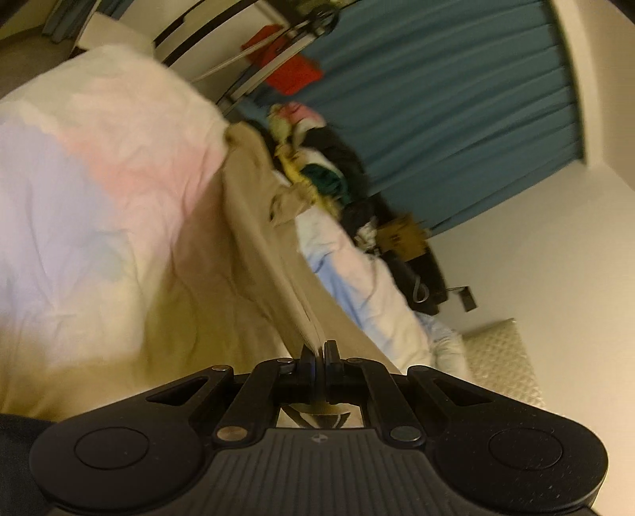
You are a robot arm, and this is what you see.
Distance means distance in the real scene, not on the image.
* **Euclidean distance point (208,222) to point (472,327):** 171.5 centimetres
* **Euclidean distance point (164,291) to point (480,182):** 213.0 centimetres
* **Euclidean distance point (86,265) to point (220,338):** 19.2 centimetres
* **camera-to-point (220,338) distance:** 36.0 centimetres
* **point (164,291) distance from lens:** 33.1 centimetres
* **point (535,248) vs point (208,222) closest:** Point (208,222)
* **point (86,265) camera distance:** 24.7 centimetres
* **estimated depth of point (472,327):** 168.0 centimetres
